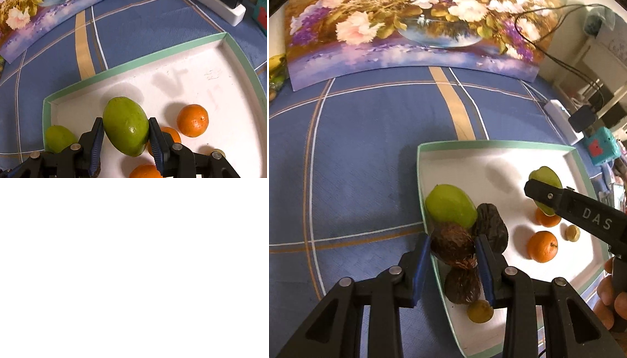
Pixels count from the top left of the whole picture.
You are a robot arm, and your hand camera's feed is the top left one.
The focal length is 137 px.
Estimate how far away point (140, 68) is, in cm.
17.2
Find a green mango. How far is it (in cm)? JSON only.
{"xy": [125, 126], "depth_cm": 9.6}
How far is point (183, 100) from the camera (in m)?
0.153
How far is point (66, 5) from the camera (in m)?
0.269
